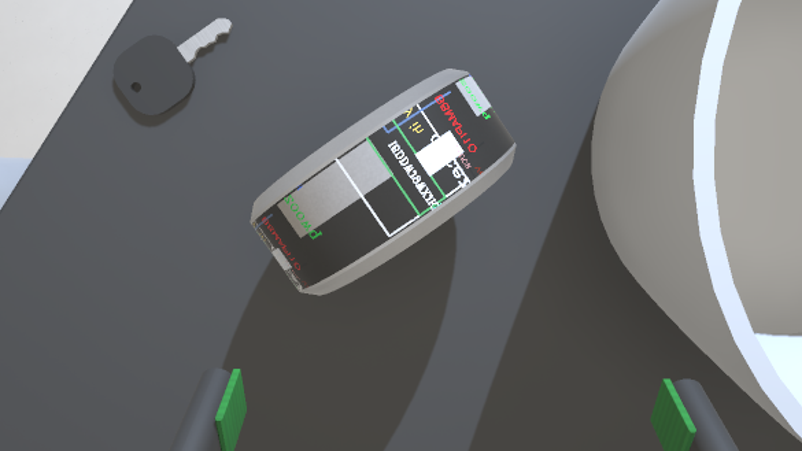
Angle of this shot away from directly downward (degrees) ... 6 deg
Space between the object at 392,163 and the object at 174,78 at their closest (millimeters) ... 57 mm
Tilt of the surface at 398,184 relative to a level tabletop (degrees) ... 7 deg
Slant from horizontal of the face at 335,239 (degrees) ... 25 deg
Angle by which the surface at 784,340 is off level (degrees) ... 78 deg
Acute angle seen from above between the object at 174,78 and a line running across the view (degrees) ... 35 deg
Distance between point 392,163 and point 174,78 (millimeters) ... 122 mm
